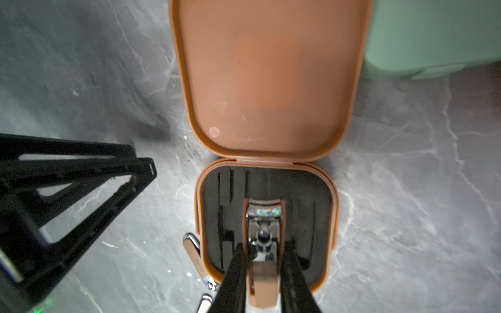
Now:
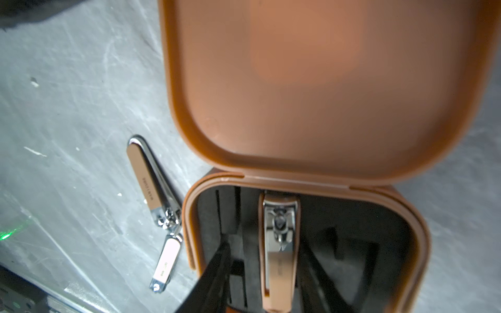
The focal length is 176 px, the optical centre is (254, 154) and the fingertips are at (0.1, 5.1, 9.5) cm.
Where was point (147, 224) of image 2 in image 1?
[186, 291]
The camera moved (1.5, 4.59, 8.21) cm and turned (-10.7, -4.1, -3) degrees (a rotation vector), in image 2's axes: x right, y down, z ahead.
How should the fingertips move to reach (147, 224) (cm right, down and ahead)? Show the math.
Match in image 1: (186, 291)
Lens distortion: small
With the camera's turn undone = (186, 291) rotated by (10.7, 4.1, 3) degrees = (201, 239)
Parallax in x = 201 - 147 = 54 px
Pixels from centre = 201 - 254 = -53 px
Depth = (focal length * move right - pixels from centre * move ahead) / parallax = (176 * 1.5 - (-53) * 8.21) / 54 = (264 - (-435.13)) / 54 = 699.13 / 54 = 12.9 cm
Right of the camera: about -7.9 cm
Down from the camera: about 4.8 cm
From the fingertips = (right, down, depth) - fingertips = (-7.9, 4.8, 12.9) - (0.1, 5.1, 9.5) = (-8.0, -0.3, 3.4) cm
Would the fingertips close on that exact spot? no
